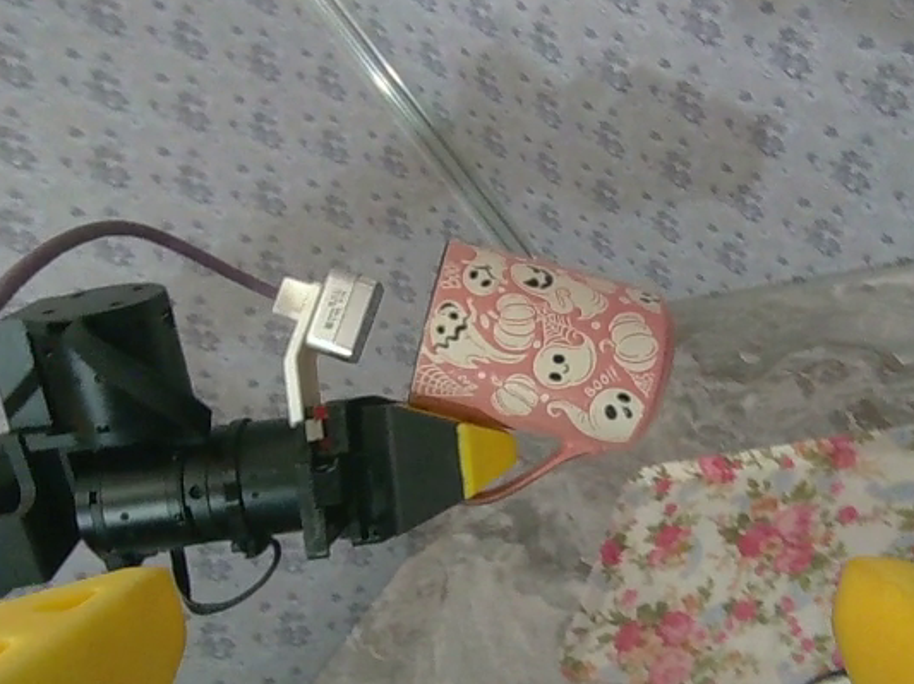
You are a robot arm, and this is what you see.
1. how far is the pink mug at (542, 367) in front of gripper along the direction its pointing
19.6 centimetres.
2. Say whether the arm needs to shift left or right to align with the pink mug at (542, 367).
Right.
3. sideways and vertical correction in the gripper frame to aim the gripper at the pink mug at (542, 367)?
Right: 1.8 centimetres and down: 6.6 centimetres.
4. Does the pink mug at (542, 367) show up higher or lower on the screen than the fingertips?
Higher.
